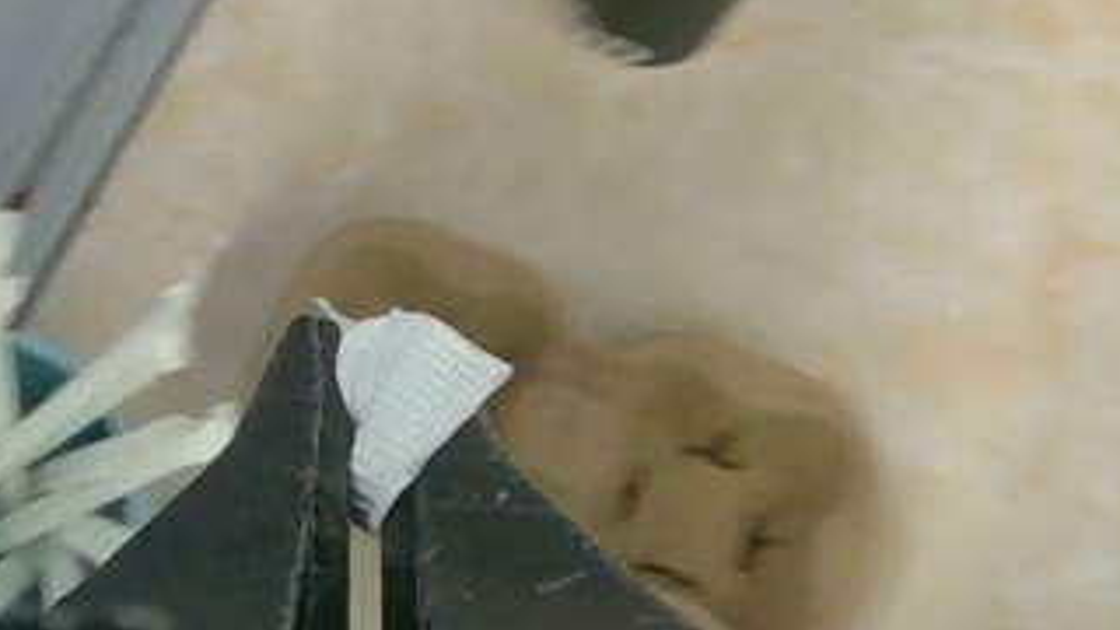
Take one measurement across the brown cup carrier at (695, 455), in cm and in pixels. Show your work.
Physical size ~ 20.8 cm
Endpoints: (373, 221), (874, 586)
Apparent size = sqrt((874 - 373)**2 + (586 - 221)**2) = 620 px
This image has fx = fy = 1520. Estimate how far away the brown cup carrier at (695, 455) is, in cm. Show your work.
Distance from the camera = focal length * physical size / apparent size = 1520 * 20.8 / 620 = 51.0 cm
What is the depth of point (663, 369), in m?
0.53
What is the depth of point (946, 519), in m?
0.57
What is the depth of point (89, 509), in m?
0.43
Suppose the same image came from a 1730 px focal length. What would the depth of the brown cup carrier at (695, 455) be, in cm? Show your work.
Distance from the camera = focal length * physical size / apparent size = 1730 * 20.8 / 620 = 58.0 cm
